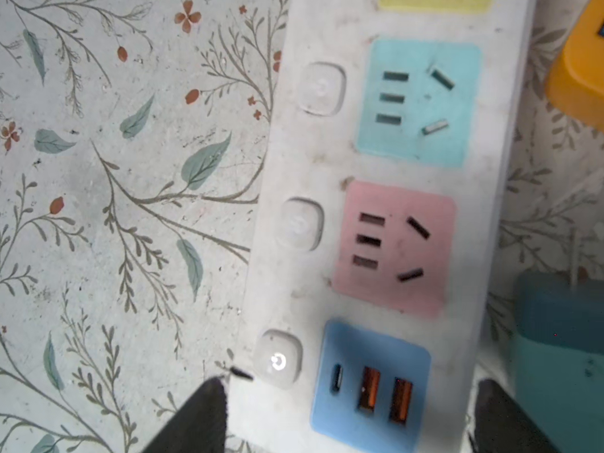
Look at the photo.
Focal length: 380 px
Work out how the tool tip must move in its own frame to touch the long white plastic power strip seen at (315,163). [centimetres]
Left: 1.3 cm, up: 3.7 cm, forward: 5.3 cm.

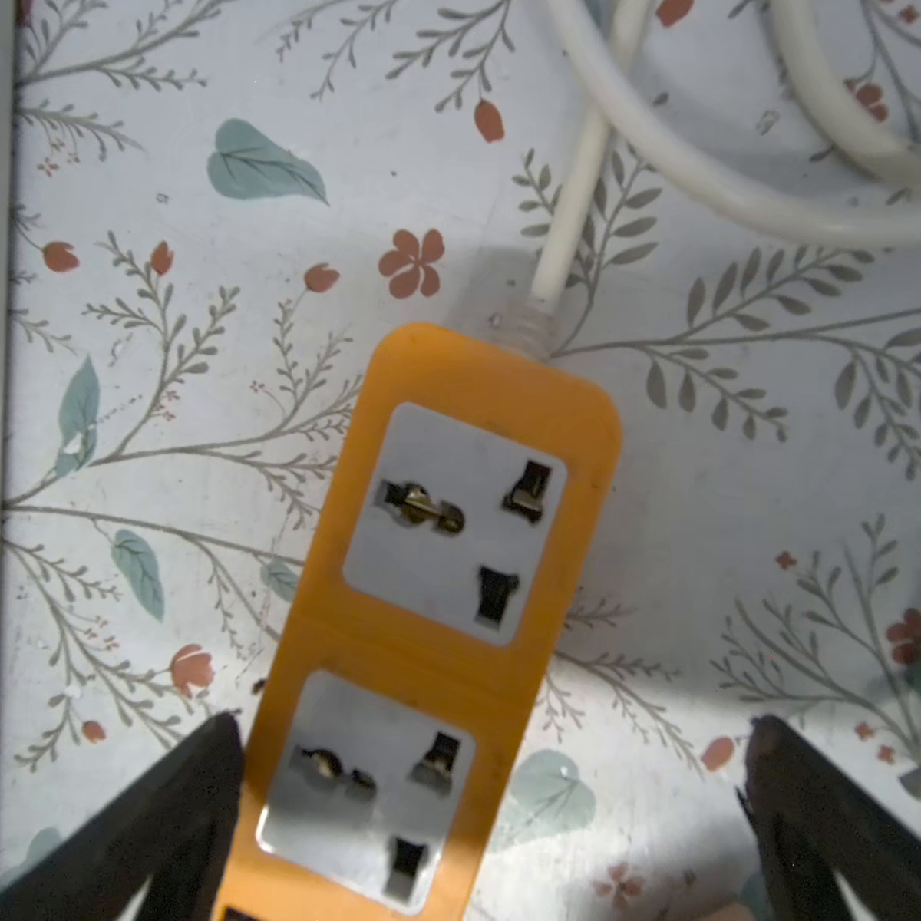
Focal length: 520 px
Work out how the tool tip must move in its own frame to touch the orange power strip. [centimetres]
Left: 1.7 cm, up: 1.3 cm, forward: 0.7 cm.

